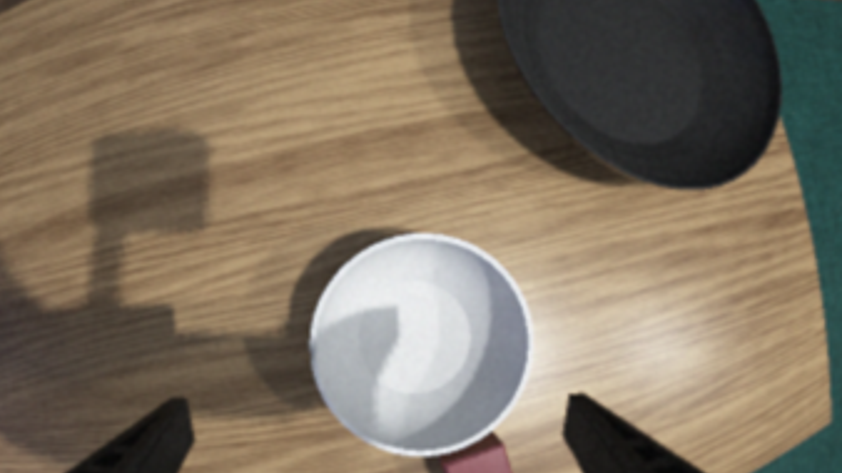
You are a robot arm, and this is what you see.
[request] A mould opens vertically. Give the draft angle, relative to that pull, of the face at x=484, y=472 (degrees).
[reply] roughly 90°
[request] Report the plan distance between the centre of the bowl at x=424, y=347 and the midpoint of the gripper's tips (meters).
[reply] roughly 0.024m
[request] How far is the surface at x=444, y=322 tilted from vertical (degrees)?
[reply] roughly 90°
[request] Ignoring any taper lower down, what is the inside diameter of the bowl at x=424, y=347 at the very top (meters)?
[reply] roughly 0.090m
